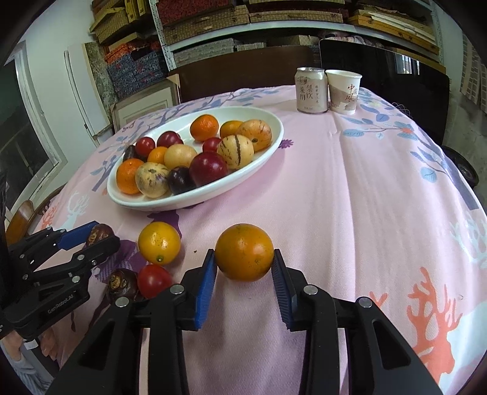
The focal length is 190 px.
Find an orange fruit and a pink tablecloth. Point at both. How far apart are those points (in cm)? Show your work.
Orange fruit: at (244, 252), depth: about 10.4 cm
Pink tablecloth: at (350, 182), depth: about 17.4 cm
Offset across the image: about 12.3 cm
Depth offset = 17.4 - 10.4 = 7.0 cm
Total distance = sqrt(offset across the image^2 + depth offset^2) = sqrt(12.3^2 + 7.0^2) = 14.2 cm
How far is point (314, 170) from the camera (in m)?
0.200
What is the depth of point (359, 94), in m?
0.365
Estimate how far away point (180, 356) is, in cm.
4.3
